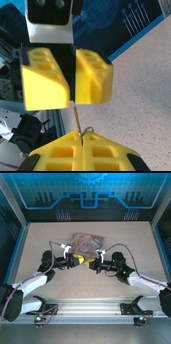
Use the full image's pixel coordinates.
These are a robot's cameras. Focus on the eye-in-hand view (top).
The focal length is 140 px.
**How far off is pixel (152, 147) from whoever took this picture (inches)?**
Approx. 11.3 in

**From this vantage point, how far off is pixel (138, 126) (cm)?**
Approx. 34.0 cm

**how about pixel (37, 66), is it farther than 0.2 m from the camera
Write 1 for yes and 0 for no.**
0

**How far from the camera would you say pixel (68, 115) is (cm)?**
Approx. 54.5 cm

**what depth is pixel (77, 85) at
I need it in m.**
Approx. 0.137 m

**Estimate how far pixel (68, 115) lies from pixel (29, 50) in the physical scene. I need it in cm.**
Approx. 45.2 cm

